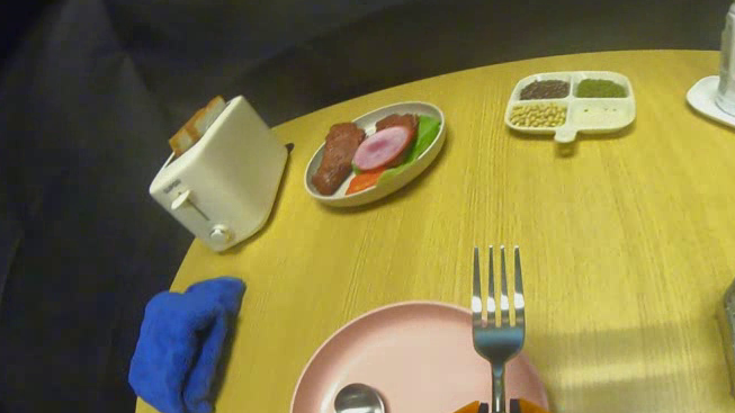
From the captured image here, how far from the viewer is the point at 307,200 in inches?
20.39

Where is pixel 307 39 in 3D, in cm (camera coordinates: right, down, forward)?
(-15.0, -37.9, 67.2)

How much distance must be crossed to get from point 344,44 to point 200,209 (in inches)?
17.18

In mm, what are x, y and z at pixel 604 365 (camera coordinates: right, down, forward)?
(147, 117, 179)

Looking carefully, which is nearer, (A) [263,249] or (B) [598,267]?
(B) [598,267]

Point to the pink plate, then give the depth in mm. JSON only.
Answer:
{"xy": [404, 370], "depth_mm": 245}

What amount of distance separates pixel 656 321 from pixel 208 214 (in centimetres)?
50.5

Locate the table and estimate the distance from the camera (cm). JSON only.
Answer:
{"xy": [628, 214], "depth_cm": 25.4}

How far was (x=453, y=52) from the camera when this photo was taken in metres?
0.62

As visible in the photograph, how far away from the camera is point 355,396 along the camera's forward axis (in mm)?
240

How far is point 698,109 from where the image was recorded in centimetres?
29.1

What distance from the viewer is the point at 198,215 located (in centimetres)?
46.3

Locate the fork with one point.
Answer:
[499, 308]

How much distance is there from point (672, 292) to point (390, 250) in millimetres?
258

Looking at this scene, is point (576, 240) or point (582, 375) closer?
point (582, 375)

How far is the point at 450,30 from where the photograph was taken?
22.98 inches

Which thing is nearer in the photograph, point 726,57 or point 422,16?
point 726,57

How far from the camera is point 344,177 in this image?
492 mm

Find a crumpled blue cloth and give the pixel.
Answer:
(182,348)

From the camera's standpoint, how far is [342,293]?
1.156 feet

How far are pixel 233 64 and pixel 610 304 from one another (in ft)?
2.85
